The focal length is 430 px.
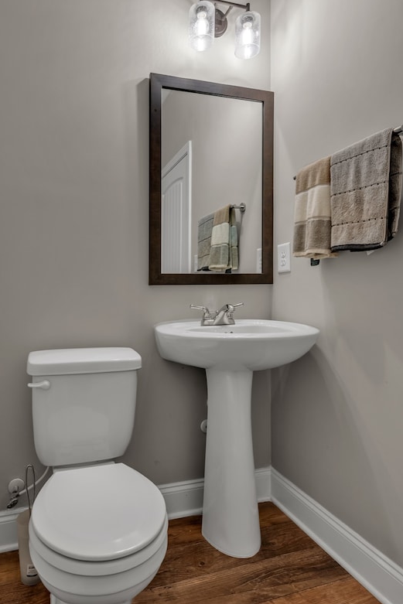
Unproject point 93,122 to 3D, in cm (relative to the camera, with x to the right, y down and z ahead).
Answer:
(-44, -73, 169)

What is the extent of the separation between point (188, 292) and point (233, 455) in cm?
69

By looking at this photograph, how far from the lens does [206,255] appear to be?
1.88 meters

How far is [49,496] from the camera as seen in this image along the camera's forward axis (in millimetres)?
1192

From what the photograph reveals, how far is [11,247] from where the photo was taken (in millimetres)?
1601

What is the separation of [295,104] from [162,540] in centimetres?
170

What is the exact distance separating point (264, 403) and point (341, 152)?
1176 mm

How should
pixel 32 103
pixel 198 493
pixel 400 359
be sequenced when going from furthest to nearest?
pixel 198 493 > pixel 32 103 > pixel 400 359

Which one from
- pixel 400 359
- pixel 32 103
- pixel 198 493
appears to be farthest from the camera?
pixel 198 493

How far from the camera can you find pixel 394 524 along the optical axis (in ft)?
4.49

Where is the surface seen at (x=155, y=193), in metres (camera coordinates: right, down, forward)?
(-0.19, -0.46, 1.77)

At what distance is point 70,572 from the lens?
96 cm

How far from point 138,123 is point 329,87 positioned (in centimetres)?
77

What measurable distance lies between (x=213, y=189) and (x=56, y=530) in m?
1.40

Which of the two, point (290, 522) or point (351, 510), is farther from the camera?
point (290, 522)

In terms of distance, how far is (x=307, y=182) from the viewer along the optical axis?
1.56 meters

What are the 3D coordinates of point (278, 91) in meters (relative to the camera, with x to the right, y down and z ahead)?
(0.35, -0.97, 1.95)

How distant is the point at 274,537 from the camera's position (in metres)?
1.74

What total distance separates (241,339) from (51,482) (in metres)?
0.73

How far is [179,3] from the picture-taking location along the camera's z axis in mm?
1811

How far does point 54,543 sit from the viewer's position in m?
0.99

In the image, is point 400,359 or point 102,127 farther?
point 102,127
